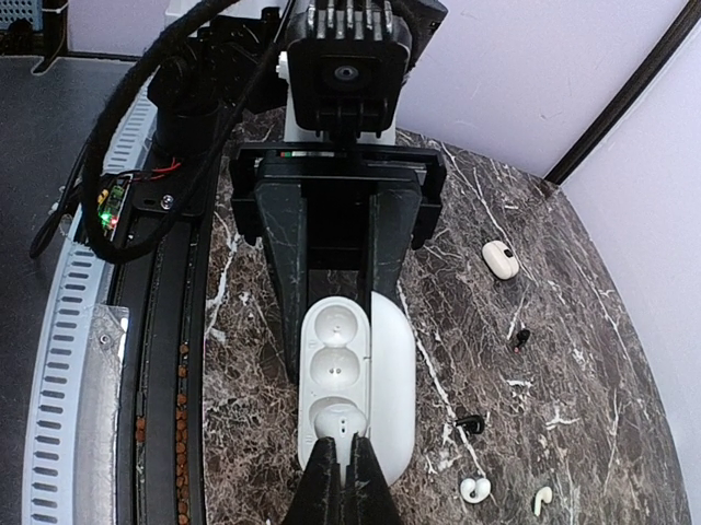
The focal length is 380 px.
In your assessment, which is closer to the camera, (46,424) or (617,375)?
(46,424)

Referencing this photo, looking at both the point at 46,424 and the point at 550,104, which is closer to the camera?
the point at 46,424

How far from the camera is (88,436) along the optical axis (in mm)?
192

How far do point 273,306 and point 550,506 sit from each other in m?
0.341

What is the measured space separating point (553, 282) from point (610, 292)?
0.630 feet

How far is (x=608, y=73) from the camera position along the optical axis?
21.89 inches

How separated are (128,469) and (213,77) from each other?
0.279 meters

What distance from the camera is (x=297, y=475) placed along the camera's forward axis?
23.6 cm

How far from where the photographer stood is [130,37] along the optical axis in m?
0.428

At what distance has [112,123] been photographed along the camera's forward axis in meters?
0.095

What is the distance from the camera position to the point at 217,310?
0.288 metres

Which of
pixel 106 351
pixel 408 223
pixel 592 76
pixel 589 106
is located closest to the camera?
pixel 408 223

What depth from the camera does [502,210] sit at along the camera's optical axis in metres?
0.551

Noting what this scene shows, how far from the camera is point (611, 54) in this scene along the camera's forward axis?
51.8 cm

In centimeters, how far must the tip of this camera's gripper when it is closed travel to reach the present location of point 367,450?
1.4

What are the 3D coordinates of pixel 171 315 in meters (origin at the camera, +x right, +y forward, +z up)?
(-0.131, 0.270, -0.041)

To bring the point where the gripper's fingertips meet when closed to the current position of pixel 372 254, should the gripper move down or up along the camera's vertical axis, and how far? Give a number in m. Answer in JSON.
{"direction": "up", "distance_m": 0.055}

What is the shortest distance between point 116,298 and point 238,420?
133mm

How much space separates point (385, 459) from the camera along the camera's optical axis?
0.323 feet

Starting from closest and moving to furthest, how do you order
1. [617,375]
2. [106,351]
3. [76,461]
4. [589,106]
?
[76,461], [106,351], [617,375], [589,106]

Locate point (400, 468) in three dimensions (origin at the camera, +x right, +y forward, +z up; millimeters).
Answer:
(18, 100, -62)

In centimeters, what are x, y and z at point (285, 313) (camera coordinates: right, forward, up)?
(-2.0, 13.3, -1.8)

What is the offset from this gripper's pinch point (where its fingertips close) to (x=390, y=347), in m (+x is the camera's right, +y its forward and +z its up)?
(0.015, 0.016, 0.027)

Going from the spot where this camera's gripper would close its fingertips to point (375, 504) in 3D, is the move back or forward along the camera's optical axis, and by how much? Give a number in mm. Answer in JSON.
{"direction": "back", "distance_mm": 32}

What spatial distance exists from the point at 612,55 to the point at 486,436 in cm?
72.4

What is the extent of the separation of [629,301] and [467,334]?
0.471 meters
